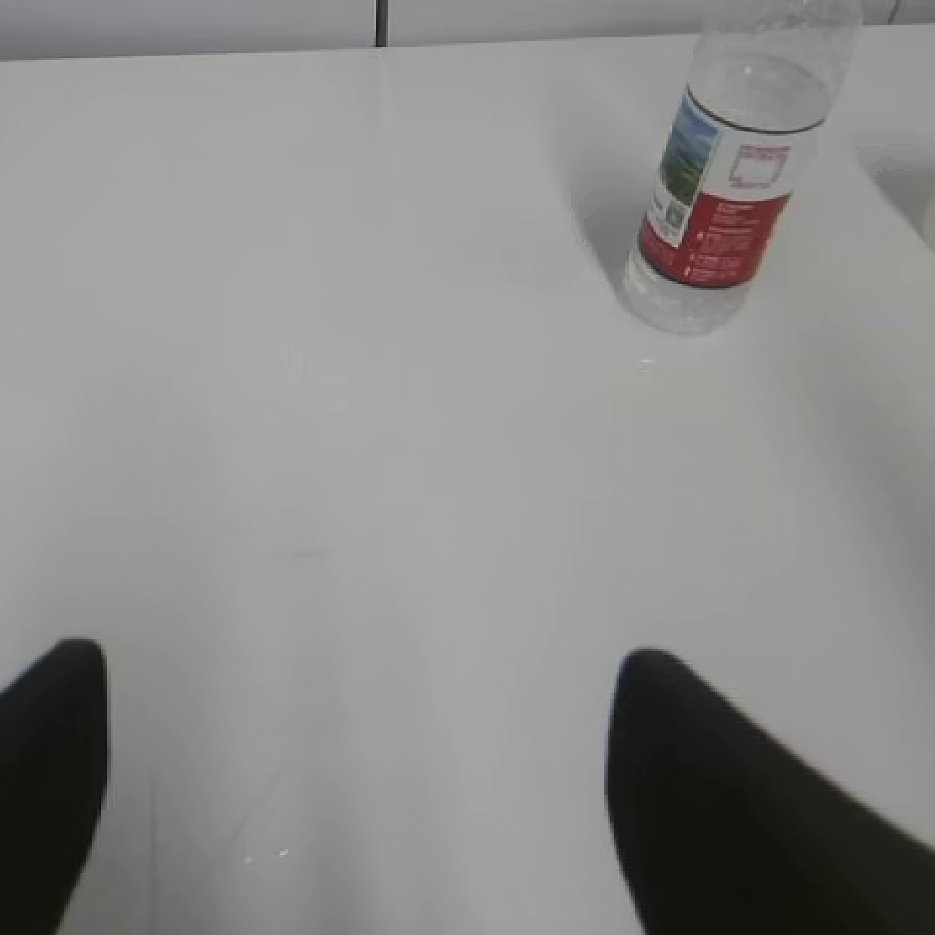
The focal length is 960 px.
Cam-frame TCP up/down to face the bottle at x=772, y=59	Up
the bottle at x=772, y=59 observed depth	15.0 inches
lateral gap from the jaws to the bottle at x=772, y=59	Right: 6.4 inches
